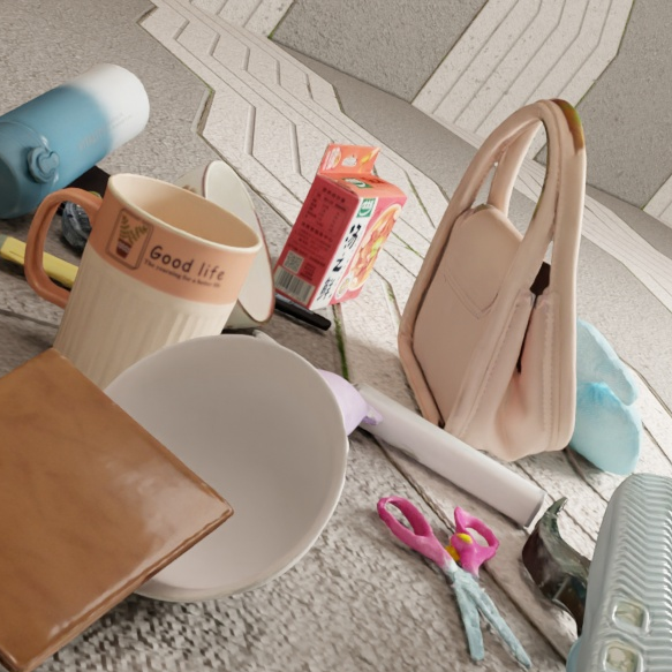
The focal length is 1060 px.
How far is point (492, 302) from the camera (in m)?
0.697
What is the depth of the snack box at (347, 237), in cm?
87.5
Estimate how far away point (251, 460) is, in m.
0.421
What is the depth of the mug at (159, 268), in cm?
56.9
